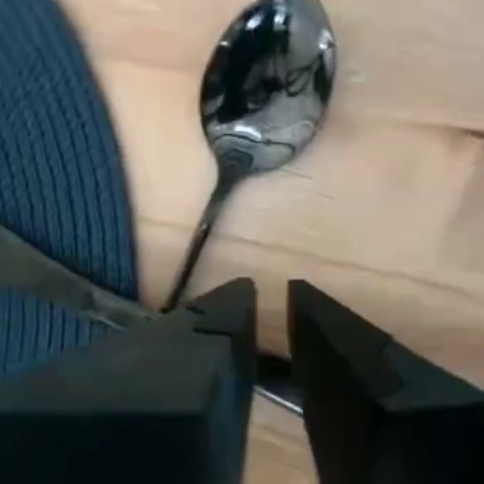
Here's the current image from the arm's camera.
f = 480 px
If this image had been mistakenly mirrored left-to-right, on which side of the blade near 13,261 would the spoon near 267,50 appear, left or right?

Left

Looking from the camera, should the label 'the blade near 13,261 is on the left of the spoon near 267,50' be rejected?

No

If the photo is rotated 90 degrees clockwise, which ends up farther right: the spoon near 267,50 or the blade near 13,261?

The spoon

